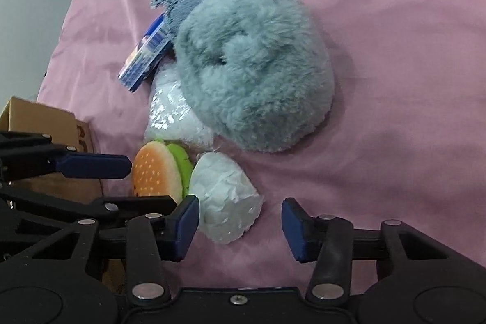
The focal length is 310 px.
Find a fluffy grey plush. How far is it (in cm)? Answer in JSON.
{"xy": [253, 63], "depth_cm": 13.1}
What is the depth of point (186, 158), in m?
0.203
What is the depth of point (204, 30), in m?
0.154
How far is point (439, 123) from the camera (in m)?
0.131
